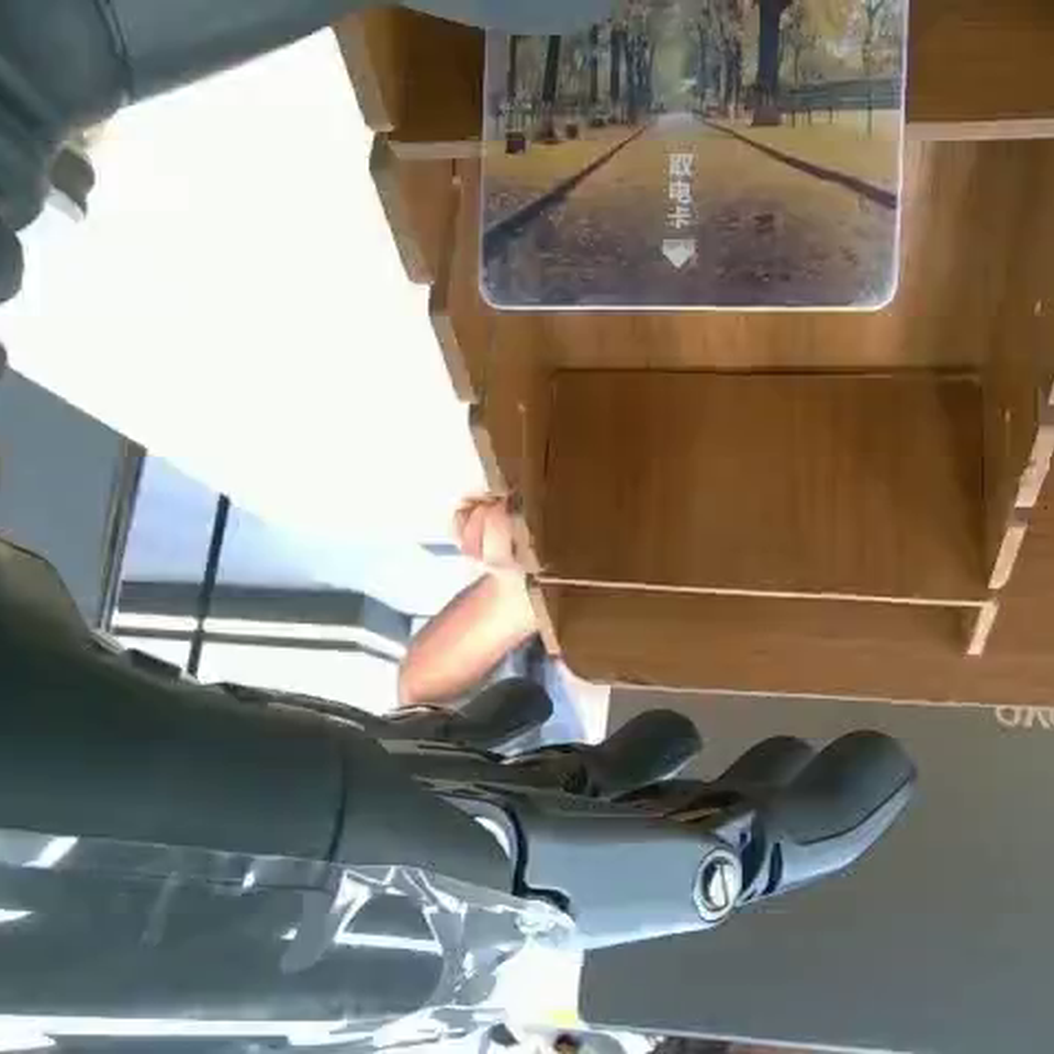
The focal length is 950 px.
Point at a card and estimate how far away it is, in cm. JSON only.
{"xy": [694, 126], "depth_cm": 13.9}
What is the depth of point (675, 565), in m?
0.220
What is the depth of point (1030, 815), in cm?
32.9
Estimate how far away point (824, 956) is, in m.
0.308
